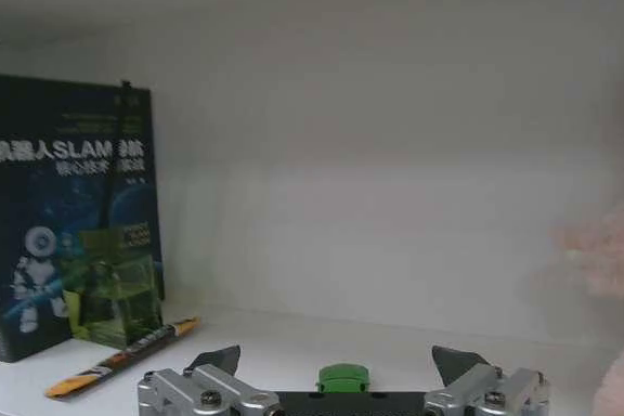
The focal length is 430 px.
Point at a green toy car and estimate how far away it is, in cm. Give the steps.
Pixel: (342, 376)
Endpoints: (317, 378), (368, 378)
Size in the image = 368 − 317 = 51 px
Real size ≈ 3.5 cm
Distance = focal length × real size ÷ size in the image = 430 × 3.5 ÷ 51 = 29.5 cm
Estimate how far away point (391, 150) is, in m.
0.384
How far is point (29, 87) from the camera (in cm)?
38.0
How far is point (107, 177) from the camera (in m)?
0.453
